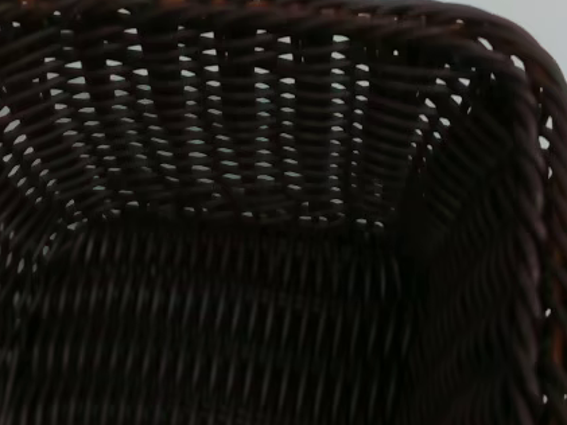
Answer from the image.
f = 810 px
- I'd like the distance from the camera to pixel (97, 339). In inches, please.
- The camera is 11.4 inches from pixel (97, 339).
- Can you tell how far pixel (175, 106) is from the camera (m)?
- 0.268 metres, roughly.
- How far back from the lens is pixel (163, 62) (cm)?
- 25.3 centimetres from the camera.
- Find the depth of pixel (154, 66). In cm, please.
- The camera is 25.5 centimetres from pixel (154, 66).
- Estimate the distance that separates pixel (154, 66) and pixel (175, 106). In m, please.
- Around 0.018 metres, point to point.
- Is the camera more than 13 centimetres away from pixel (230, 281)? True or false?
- true
